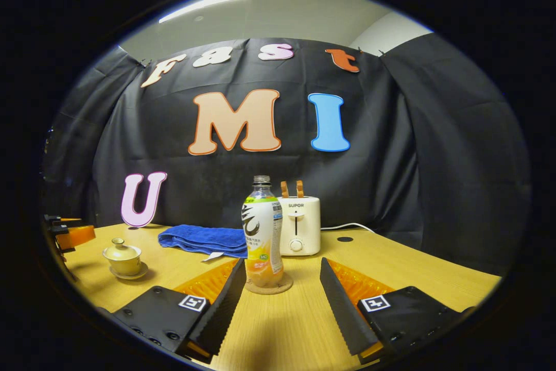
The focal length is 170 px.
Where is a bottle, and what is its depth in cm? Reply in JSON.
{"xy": [262, 233], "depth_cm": 24.1}
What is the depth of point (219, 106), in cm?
62.9
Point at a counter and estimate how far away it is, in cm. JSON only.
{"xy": [410, 273], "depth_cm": 24.3}
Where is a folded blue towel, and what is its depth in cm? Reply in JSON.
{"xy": [203, 239], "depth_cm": 43.6}
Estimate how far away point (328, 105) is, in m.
0.674
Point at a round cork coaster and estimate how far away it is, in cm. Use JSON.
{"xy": [270, 290], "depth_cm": 23.9}
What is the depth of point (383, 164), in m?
0.684
